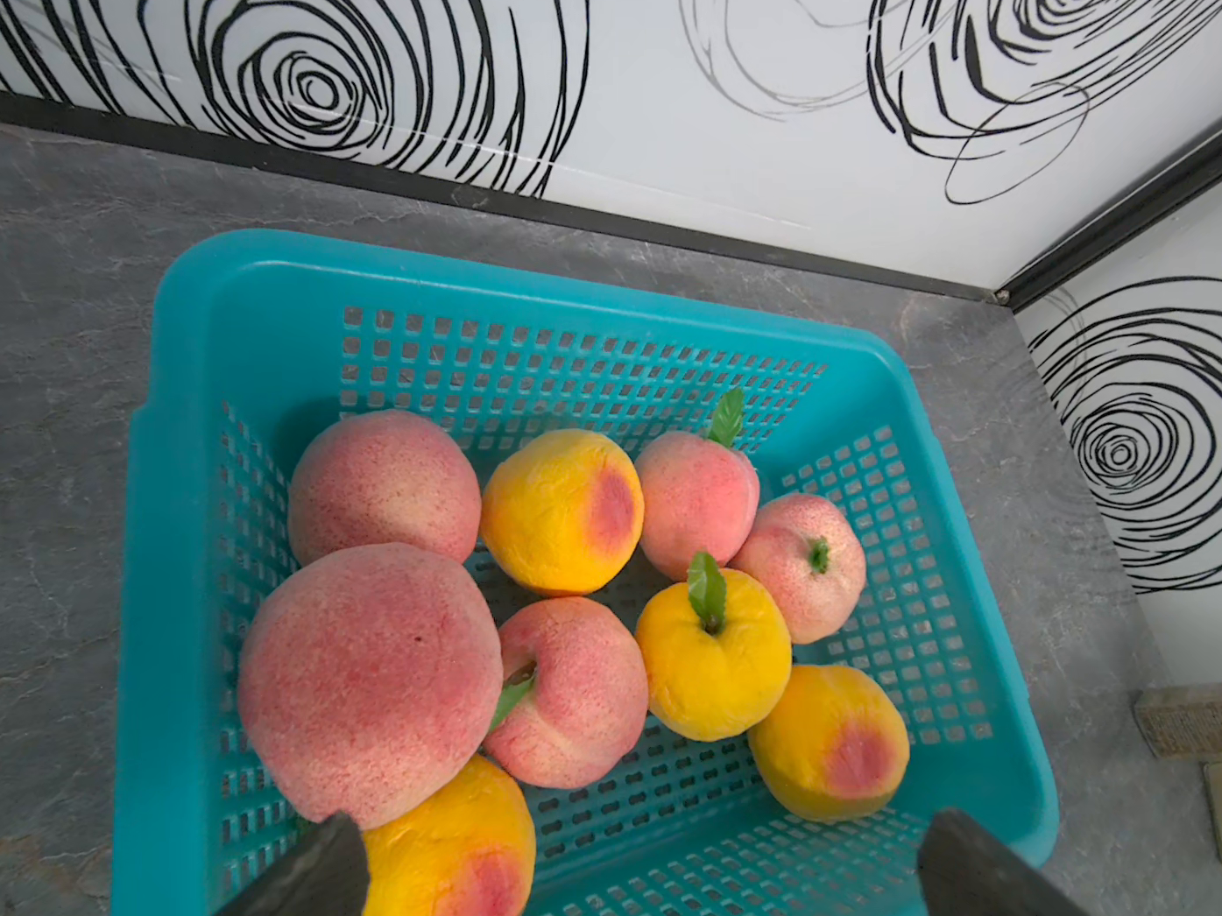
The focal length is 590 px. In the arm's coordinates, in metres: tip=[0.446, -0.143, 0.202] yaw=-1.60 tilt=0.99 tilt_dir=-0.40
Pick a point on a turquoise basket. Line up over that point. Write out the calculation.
Turquoise basket: at (708, 908)
Spot straight below the gripper: (458, 813)
Error right in the picture ≈ 0.107 m
Error up in the picture ≈ -0.035 m
Picture right, in the arm's axes = (cos(yaw), sin(yaw)) = (cos(-1.60), sin(-1.60)) = (-0.029, -1.000)
Picture up, in the arm's axes = (-sin(yaw), cos(yaw)) = (1.000, -0.029)
Move = error right * picture right + error up * picture up = 0.107 * (-0.029, -1.000) + (-0.035) * (1.000, -0.029) = (-0.038, -0.106) m
Goal = tip + move = (0.446, -0.143) + (-0.038, -0.106) = (0.408, -0.249) m
Length of the move = sqrt((-0.038)^2 + (-0.106)^2) = 0.113 m
Lined up before the move (within 0.02 m)? 0.113 >= 0.02, so no
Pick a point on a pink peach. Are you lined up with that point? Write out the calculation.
Pink peach: at (369, 664)
Spot straight below the gripper: (458, 813)
Error right in the picture ≈ -0.038 m
Error up in the picture ≈ 0.035 m
Picture right, in the arm's axes = (cos(yaw), sin(yaw)) = (cos(-1.60), sin(-1.60)) = (-0.029, -1.000)
Picture up, in the arm's axes = (-sin(yaw), cos(yaw)) = (1.000, -0.029)
Move = error right * picture right + error up * picture up = -0.038 * (-0.029, -1.000) + 0.035 * (1.000, -0.029) = (0.036, 0.037) m
Goal = tip + move = (0.446, -0.143) + (0.036, 0.037) = (0.482, -0.106) m
Length of the move = sqrt(0.036^2 + 0.037^2) = 0.052 m
Lined up (within 0.02 m)? 0.052 >= 0.02, so no
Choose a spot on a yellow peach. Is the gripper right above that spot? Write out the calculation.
Yellow peach: at (830, 744)
Spot straight below the gripper: (458, 813)
Error right in the picture ≈ 0.170 m
Error up in the picture ≈ 0.024 m
Picture right, in the arm's axes = (cos(yaw), sin(yaw)) = (cos(-1.60), sin(-1.60)) = (-0.029, -1.000)
Picture up, in the arm's axes = (-sin(yaw), cos(yaw)) = (1.000, -0.029)
Move = error right * picture right + error up * picture up = 0.170 * (-0.029, -1.000) + 0.024 * (1.000, -0.029) = (0.019, -0.171) m
Goal = tip + move = (0.446, -0.143) + (0.019, -0.171) = (0.465, -0.314) m
Length of the move = sqrt(0.019^2 + (-0.171)^2) = 0.172 m
Lined up (within 0.02 m)? 0.172 >= 0.02, so no
